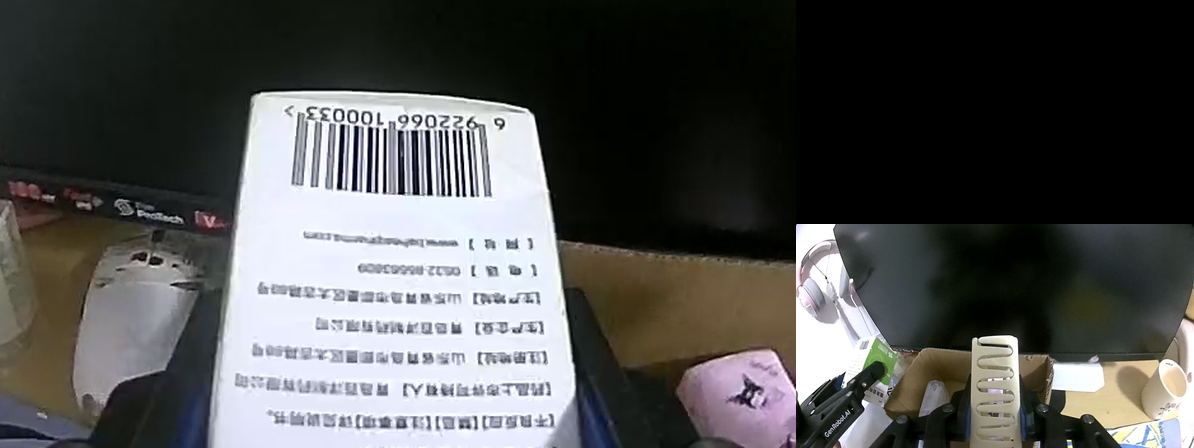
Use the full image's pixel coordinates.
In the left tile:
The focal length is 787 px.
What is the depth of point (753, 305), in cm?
25.0
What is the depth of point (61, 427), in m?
0.286
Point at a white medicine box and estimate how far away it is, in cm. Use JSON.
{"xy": [391, 358], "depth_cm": 9.4}
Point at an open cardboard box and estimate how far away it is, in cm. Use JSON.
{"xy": [772, 294], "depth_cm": 24.7}
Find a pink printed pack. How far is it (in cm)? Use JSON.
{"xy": [766, 415], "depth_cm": 22.6}
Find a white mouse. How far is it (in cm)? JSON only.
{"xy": [136, 307], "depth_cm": 30.6}
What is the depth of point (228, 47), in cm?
23.0
